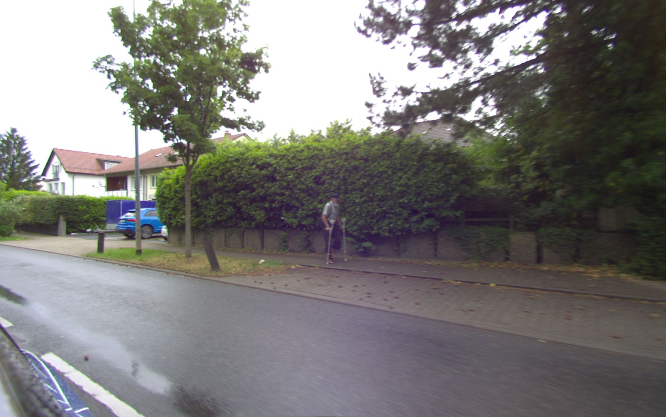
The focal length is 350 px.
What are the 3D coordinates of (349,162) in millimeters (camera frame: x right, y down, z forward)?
(560, -1153, 9125)

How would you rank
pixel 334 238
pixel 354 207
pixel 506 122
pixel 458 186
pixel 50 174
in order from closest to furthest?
pixel 458 186 → pixel 334 238 → pixel 354 207 → pixel 506 122 → pixel 50 174

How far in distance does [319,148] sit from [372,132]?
5.10 feet

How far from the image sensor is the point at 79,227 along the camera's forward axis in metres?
23.5

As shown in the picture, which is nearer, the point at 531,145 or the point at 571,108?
the point at 571,108

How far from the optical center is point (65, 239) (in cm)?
1971

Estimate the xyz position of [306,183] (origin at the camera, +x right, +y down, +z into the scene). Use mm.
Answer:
(-613, -666, 9994)

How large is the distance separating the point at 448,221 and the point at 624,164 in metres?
3.43

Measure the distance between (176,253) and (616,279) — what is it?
11.0m

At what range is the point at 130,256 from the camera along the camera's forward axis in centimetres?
1102

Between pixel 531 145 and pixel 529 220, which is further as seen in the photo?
pixel 531 145

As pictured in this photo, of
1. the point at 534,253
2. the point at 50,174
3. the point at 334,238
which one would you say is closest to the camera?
the point at 534,253

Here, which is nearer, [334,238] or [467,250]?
[467,250]

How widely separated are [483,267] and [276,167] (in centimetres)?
646

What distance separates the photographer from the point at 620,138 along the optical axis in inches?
237

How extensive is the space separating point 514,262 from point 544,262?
0.53 m

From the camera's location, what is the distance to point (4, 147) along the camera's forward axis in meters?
52.8

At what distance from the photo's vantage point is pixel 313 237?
10499mm

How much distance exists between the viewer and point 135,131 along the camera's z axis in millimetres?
11527

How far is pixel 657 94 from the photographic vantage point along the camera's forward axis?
18.1 feet

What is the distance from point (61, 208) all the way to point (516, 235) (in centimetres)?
2597

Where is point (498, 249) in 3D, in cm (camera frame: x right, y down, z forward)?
(375, 90, 761)

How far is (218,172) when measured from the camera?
1228 centimetres
